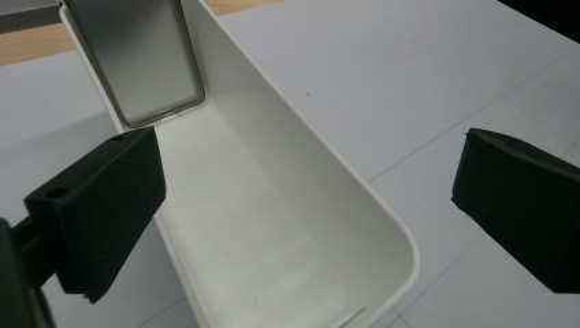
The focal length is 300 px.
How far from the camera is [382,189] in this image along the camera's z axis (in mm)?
267

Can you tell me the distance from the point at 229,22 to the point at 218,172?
0.776 feet

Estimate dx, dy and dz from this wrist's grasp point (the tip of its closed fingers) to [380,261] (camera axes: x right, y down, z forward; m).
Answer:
(0.046, 0.059, 0.058)

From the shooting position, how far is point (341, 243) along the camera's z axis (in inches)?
7.73

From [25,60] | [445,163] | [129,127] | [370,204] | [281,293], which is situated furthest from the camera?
[25,60]

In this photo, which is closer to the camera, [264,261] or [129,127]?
[264,261]

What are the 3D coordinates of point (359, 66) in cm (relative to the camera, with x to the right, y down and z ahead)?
(8.6, -12.2, 36.9)

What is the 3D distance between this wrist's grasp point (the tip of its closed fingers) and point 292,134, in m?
0.088

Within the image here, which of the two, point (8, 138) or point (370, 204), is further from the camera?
point (8, 138)

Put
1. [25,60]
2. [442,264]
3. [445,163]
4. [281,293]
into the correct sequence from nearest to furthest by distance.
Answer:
[281,293], [442,264], [445,163], [25,60]

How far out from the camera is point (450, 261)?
23.6 cm

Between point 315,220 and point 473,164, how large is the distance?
14.4 centimetres

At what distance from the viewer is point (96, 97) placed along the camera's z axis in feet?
0.944

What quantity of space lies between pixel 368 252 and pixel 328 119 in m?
0.167

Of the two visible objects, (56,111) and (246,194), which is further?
(56,111)

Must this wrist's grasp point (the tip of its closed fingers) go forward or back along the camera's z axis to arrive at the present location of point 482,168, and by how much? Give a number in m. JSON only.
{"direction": "back", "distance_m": 0.029}

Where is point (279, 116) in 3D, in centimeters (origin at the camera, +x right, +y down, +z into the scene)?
(-0.7, -3.2, 19.8)

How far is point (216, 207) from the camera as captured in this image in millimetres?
237

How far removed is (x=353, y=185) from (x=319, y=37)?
0.965ft

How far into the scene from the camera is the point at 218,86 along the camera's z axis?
0.269 meters

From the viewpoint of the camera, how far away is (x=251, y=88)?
0.704 feet

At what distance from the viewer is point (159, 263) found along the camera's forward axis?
20.8 centimetres

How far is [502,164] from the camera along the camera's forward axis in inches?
2.87

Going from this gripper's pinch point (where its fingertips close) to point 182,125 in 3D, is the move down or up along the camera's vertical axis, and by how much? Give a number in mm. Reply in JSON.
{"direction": "up", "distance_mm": 32}

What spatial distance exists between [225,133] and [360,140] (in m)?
0.133

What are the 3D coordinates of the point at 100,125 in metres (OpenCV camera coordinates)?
(-0.174, -0.036, 0.270)

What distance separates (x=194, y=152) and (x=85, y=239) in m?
0.211
